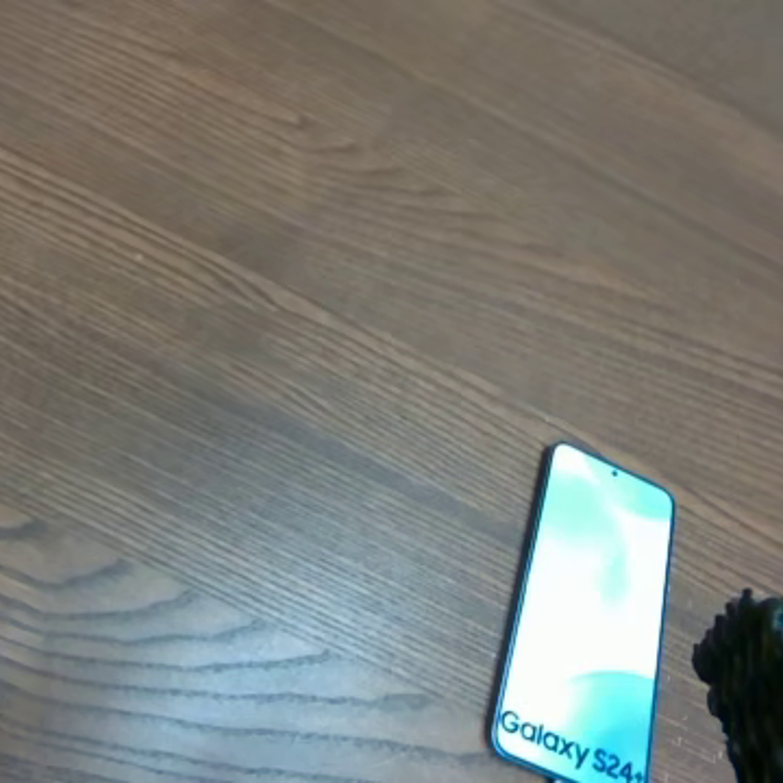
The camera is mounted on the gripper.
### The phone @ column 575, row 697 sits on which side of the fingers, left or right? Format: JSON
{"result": "right"}

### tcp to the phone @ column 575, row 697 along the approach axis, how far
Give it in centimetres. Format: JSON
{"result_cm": 15.1}

